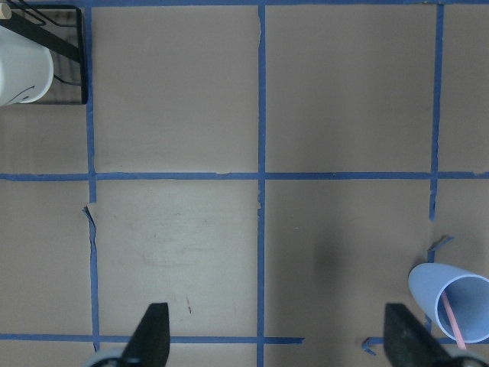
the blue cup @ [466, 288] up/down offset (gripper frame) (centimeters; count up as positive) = -11.2
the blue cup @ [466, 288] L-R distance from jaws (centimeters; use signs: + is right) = +27.8
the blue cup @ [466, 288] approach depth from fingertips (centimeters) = 29.5
